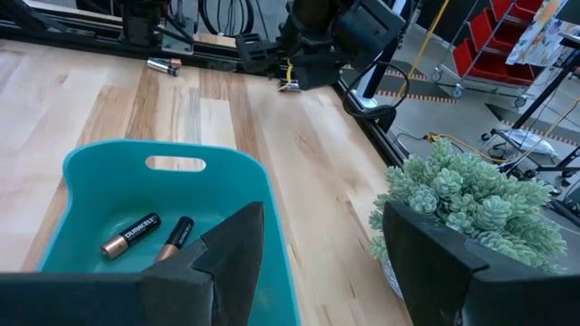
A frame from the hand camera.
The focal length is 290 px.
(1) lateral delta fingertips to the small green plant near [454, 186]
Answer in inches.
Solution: right: 4
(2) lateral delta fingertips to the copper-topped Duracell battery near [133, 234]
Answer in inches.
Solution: left: 6
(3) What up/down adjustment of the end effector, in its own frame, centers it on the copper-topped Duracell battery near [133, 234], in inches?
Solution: down: 3
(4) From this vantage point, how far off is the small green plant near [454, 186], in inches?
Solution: 8
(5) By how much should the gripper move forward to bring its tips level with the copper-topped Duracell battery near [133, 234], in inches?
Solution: 4
